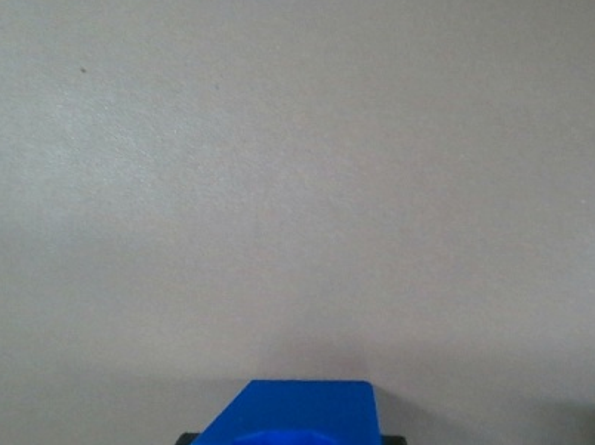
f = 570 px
Prompt: What depth does the camera see the spot at pixel x=461, y=178 at?
Response: 20.3 cm.

Prompt: From the camera, how far is the spot at pixel x=142, y=90?
Response: 21.8 cm.

Prompt: How far is the spot at pixel x=40, y=218 from me, looking through this camera?
Response: 21.9 cm.

Prompt: Let me know the depth of the spot at pixel x=440, y=393.
Response: 19.7 cm.

Prompt: Tell me the distance between the camera and the spot at pixel x=469, y=229.
Response: 20.1 cm.

